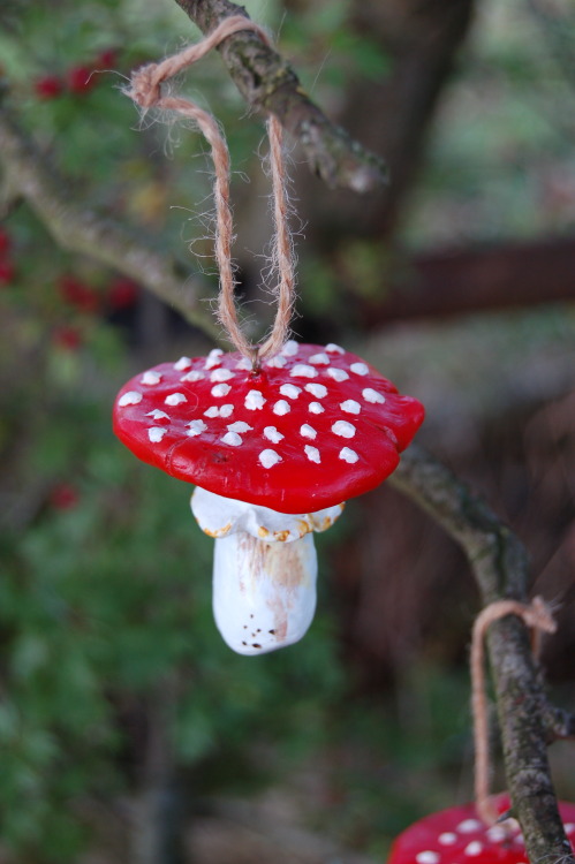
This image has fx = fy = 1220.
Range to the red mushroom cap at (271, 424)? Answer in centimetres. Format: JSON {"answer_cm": 24}
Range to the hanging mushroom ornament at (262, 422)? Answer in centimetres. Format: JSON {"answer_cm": 24}
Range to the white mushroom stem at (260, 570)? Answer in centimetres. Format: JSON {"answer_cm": 26}
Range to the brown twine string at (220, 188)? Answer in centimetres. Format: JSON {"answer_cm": 23}
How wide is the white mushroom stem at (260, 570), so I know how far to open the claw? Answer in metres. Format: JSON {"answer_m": 0.02}
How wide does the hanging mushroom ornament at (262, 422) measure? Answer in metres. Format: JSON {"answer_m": 0.06}
